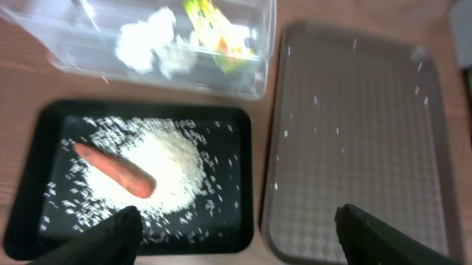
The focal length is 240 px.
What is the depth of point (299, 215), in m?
0.340
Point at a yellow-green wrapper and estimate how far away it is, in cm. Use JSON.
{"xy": [210, 21], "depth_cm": 36.7}
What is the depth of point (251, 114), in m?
0.380
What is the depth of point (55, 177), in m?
0.311
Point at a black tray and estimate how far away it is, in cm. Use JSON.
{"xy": [232, 147], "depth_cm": 35.7}
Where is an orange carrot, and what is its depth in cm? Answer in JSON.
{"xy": [113, 171], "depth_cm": 30.2}
